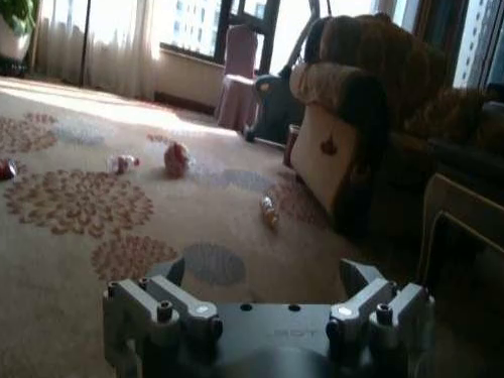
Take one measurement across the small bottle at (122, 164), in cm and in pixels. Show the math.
Physical size ≈ 16.7 cm
Opposite edges: (108, 164), (138, 164)
Size in the image = 138 − 108 = 30 px
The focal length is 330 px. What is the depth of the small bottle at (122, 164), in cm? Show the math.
Distance from the camera = focal length × physical size / size in the image = 330 × 16.7 / 30 = 183.7 cm
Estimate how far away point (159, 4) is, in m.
3.840
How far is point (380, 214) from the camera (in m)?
1.762
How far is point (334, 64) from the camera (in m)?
1.926
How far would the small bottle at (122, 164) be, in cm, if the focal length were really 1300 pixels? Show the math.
Distance from the camera = focal length × physical size / size in the image = 1300 × 16.7 / 30 = 723.7 cm
